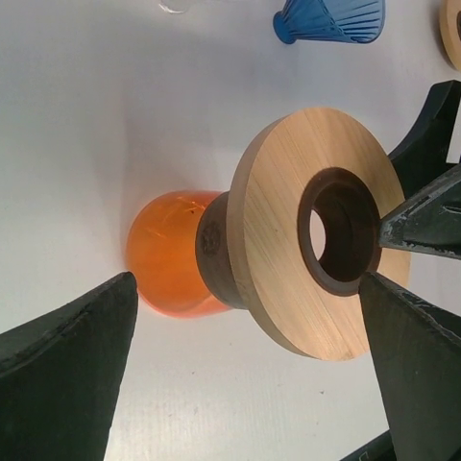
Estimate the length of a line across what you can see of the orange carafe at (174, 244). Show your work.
Actual size ≈ 8.7 cm
Opposite edges: (170, 193), (180, 317)
Apparent size = √((180 − 170)² + (317 − 193)²) = 124 px
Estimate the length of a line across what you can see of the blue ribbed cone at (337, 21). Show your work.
Actual size ≈ 9.8 cm
Opposite edges: (274, 21), (384, 21)
Apparent size = 384 − 274 = 110 px
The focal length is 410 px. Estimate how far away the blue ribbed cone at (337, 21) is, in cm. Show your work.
Depth = focal length × actual size / apparent size = 410 × 9.8 / 110 = 36.5 cm
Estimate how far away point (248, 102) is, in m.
0.354
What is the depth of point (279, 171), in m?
0.172
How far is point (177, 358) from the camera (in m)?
0.290
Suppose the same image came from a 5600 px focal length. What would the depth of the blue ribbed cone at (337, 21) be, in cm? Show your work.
Depth = focal length × actual size / apparent size = 5600 × 9.8 / 110 = 498.9 cm
